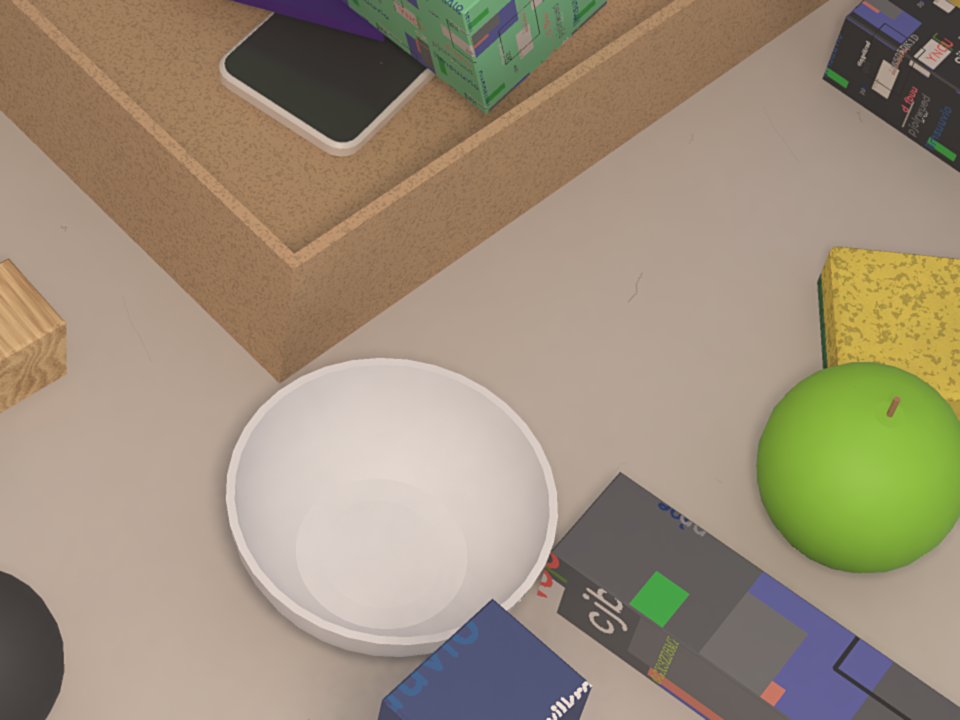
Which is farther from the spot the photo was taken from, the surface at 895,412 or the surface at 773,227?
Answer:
The surface at 773,227.
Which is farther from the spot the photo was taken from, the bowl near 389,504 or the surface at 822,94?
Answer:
The surface at 822,94.
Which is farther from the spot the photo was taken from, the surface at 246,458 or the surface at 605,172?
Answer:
The surface at 605,172.
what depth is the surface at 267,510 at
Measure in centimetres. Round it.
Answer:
It's 89 cm away.
